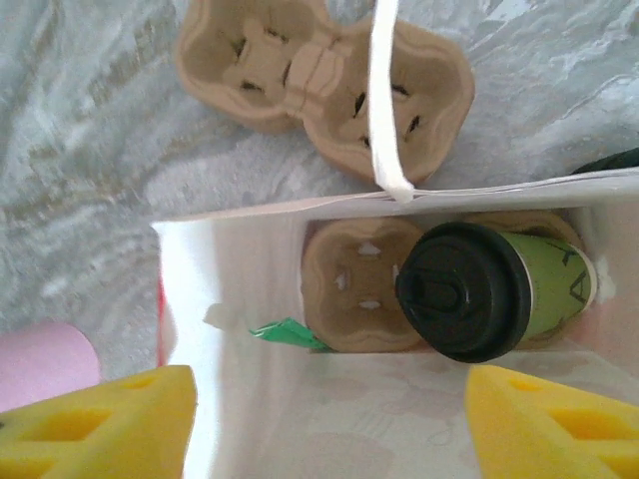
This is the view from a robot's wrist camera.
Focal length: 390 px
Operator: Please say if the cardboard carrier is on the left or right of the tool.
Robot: Horizontally, the cardboard carrier is offset from the gripper to the right.
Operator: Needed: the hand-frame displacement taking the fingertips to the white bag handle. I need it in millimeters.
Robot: For the jaws to reach the white bag handle, they need to travel 10 millimetres to the right, 64 millimetres up and 6 millimetres forward.
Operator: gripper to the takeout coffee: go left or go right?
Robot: The takeout coffee is positioned to the gripper's right.
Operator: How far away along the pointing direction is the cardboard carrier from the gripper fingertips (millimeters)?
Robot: In the pointing direction, the distance still to close between the jaws and the cardboard carrier is 235 millimetres.
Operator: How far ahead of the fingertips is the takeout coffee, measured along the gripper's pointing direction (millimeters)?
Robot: The forward distance from the fingertips along the gripper's pointing direction to the takeout coffee is 124 millimetres.
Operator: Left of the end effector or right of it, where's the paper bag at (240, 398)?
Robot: To line up with the paper bag, the gripper must shift left.
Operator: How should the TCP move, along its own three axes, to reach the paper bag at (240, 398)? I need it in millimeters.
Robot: The fingertips will meet the paper bag at (240, 398) after a gripper-frame move of 35 millimetres to the left, 50 millimetres down and 41 millimetres forward.
